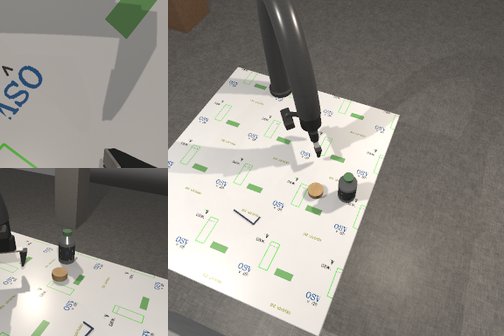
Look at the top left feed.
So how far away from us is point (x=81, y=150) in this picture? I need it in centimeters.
approx. 18.3 cm

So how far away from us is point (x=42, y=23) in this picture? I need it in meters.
approx. 0.163 m

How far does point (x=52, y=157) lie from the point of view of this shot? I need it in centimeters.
approx. 18.0 cm

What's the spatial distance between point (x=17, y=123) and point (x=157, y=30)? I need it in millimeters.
approx. 113 mm

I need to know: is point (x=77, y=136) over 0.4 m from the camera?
no

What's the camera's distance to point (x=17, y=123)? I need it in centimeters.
approx. 17.2 cm

